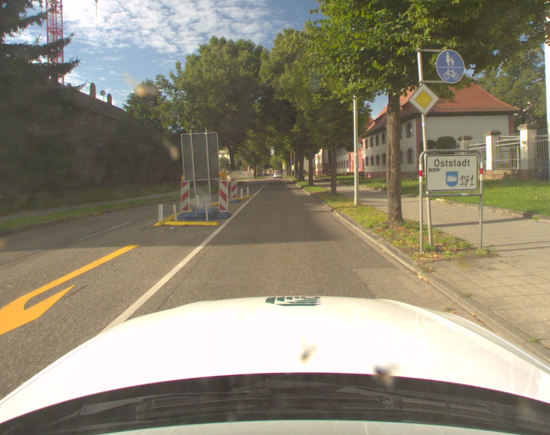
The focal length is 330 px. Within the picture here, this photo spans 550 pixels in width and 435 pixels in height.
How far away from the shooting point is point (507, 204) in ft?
31.1

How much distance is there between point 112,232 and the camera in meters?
8.86

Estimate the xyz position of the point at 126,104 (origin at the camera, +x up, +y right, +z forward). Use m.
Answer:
(12.60, -16.63, 36.93)

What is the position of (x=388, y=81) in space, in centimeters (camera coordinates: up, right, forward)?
(297, 252, 698)

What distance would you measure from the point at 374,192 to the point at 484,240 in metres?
12.5

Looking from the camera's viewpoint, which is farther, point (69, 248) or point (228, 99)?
point (228, 99)

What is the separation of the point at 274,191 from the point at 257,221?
15190 mm

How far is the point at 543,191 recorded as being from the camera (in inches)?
481

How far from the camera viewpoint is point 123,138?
3937 cm

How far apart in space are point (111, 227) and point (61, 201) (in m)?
8.91

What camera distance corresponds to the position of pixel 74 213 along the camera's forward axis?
13132mm

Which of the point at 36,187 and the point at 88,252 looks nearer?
the point at 88,252

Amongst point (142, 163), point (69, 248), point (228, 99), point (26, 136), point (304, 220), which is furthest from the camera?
point (142, 163)

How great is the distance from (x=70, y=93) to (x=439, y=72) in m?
17.6

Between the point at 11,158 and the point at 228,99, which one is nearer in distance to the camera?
the point at 11,158

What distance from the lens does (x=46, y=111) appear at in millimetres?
16735

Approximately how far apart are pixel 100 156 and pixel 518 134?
43.3 metres

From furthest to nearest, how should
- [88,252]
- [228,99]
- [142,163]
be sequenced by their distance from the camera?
[142,163] > [228,99] > [88,252]

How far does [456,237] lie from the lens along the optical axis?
634 centimetres

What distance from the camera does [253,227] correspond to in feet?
30.5

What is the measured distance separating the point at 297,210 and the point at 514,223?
7.16 meters

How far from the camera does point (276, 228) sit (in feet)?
30.0

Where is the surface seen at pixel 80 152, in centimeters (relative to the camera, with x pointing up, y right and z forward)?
(377, -1124, 1948)
